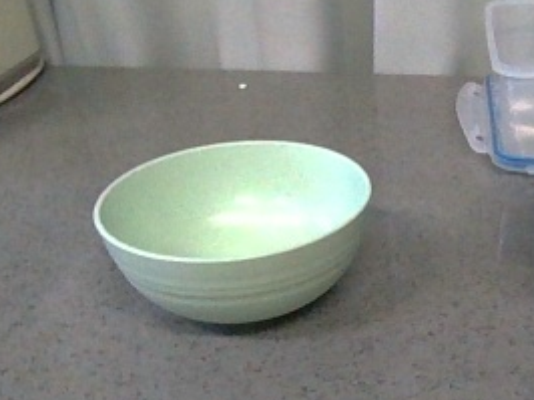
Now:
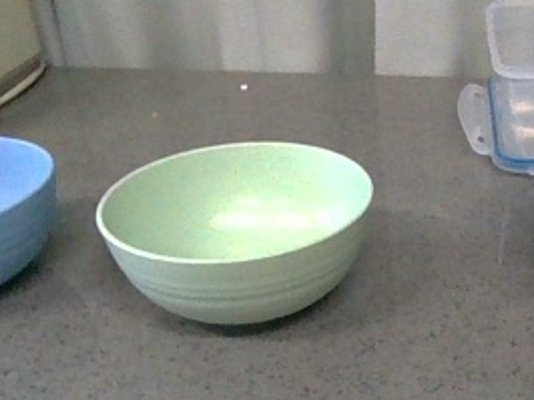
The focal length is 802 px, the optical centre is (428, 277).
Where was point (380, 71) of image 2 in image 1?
[378, 70]
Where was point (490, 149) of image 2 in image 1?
[489, 148]
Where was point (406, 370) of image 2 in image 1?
[404, 369]
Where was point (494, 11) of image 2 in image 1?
[493, 9]
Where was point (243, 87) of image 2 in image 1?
[242, 86]
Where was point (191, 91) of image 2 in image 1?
[190, 90]
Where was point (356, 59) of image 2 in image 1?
[354, 58]
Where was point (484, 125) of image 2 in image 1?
[483, 124]
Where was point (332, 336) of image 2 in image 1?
[330, 335]
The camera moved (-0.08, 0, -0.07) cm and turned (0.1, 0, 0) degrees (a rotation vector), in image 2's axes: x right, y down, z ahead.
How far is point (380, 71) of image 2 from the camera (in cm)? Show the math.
Same point in image 1: (378, 70)
Lens distortion: small
Without the rotation = (378, 70) rotated by (-0.1, 0, 0) degrees = (378, 71)
Shift in x = 378 - 380 = -2 px, too small to triangulate
Estimated depth: about 75.7 cm
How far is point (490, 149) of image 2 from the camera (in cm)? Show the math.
Same point in image 1: (489, 148)
Lens distortion: small
Without the rotation = (489, 148) rotated by (-0.1, 0, 0) degrees = (489, 149)
Shift in x = 489 - 490 = -1 px, too small to triangulate
Estimated depth: about 57.1 cm
